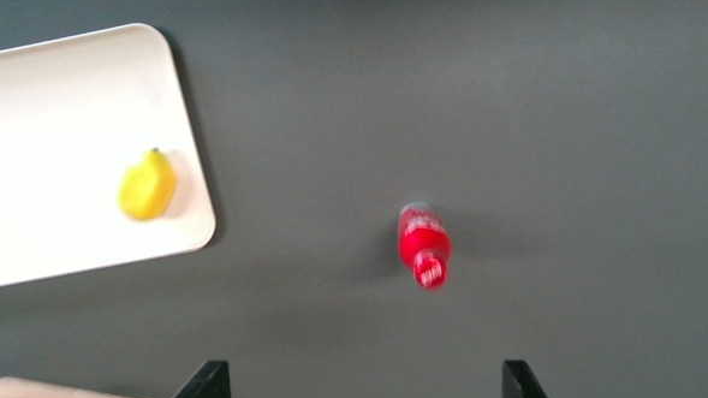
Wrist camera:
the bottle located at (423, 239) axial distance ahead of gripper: 11.1 inches
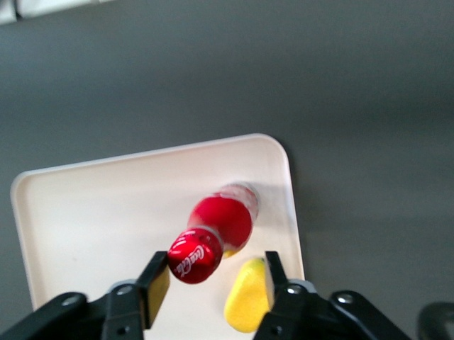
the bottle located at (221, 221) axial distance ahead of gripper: 1.6 inches
